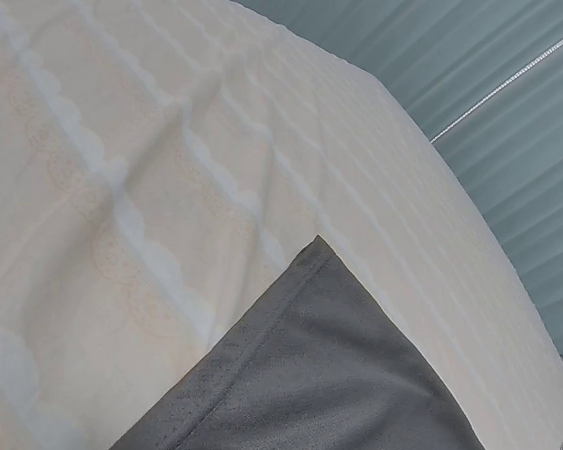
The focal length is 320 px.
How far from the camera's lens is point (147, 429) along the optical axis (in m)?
0.090

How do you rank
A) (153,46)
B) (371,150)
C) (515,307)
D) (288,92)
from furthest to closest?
(515,307), (371,150), (288,92), (153,46)

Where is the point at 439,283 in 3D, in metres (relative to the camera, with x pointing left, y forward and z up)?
(-0.188, 0.354, -0.063)

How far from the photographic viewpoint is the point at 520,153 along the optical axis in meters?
1.241

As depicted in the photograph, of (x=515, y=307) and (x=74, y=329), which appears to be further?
(x=515, y=307)

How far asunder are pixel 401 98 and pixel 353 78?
0.749m

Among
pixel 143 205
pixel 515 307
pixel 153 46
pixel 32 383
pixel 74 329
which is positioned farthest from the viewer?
pixel 515 307

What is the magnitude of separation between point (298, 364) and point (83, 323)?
100 millimetres

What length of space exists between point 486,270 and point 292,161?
565 millimetres

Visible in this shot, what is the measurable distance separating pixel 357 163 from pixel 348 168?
0.040m

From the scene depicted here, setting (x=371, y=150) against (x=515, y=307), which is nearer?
(x=371, y=150)

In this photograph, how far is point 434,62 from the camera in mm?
1351

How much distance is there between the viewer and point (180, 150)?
0.197 metres

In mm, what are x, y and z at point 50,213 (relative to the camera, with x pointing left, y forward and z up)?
(97, 121, 10)

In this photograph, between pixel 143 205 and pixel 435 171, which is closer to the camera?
pixel 143 205

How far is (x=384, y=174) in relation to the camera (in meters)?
0.450

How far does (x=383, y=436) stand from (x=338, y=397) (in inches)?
1.65

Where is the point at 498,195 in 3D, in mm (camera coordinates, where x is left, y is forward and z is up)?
(-985, 1327, 182)

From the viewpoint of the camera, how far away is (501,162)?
51.00 inches

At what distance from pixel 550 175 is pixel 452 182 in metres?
0.669

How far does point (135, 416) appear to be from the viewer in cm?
9.4

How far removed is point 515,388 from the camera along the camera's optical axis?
14.53 inches

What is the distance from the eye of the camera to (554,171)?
117.3 centimetres
